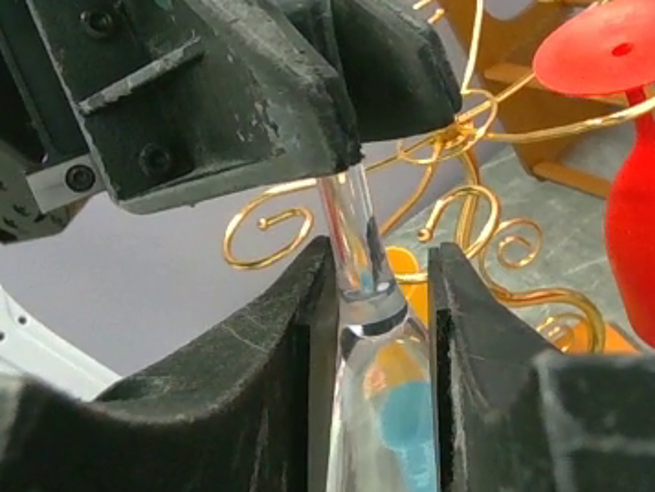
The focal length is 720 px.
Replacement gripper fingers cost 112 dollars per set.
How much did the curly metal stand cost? I can't tell what the stand cost from a photo.
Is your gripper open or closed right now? Partly closed, around a clear object
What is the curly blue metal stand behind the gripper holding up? The curly metal stand is gold, not blue, and a red object appears to be hanging on it at the right.
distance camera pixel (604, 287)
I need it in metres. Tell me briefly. Its depth is about 0.639m.
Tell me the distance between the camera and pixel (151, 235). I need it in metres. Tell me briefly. About 0.814m from the camera.
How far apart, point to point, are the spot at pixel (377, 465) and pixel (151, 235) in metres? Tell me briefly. About 0.706m apart.
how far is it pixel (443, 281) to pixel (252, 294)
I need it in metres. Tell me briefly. About 0.779m apart.
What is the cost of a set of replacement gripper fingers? 112 dollars
